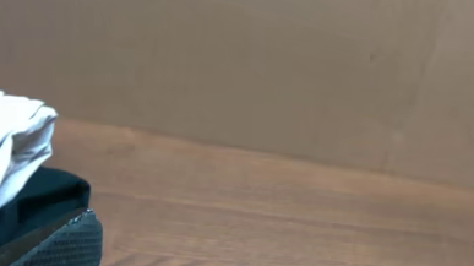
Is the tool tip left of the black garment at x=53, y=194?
No.
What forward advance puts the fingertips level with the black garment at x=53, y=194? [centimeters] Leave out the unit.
21.4
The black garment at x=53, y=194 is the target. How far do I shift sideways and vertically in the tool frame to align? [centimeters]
left 22.1, down 17.3
